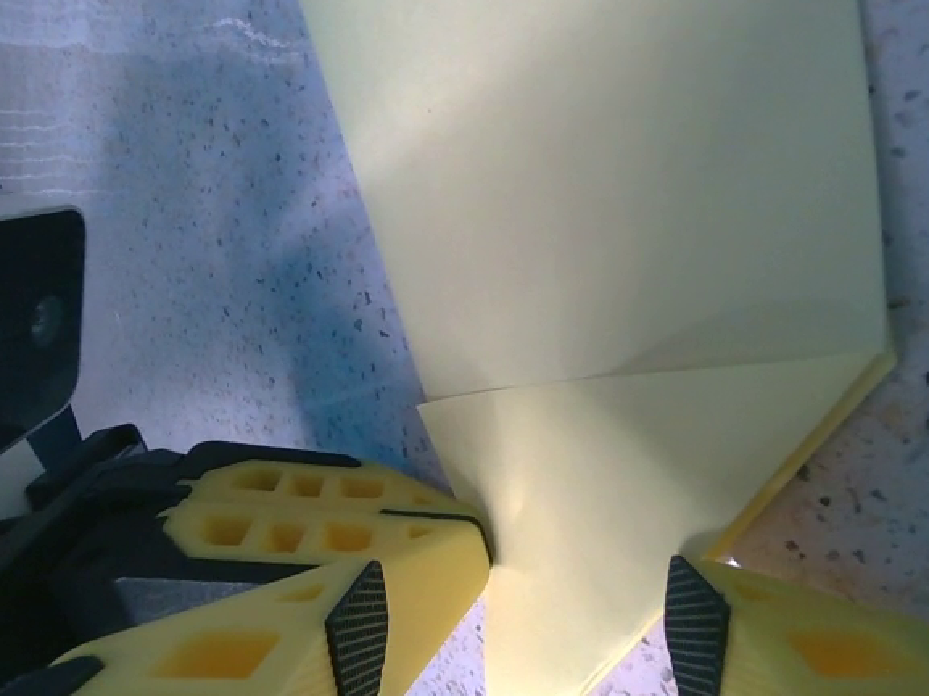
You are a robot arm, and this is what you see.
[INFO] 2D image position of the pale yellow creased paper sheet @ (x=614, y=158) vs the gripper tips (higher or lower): higher
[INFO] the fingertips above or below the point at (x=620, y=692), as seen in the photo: above
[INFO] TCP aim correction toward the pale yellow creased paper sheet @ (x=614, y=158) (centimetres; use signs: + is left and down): -1.3, -5.7
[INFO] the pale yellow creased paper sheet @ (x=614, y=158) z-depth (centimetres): 9.5
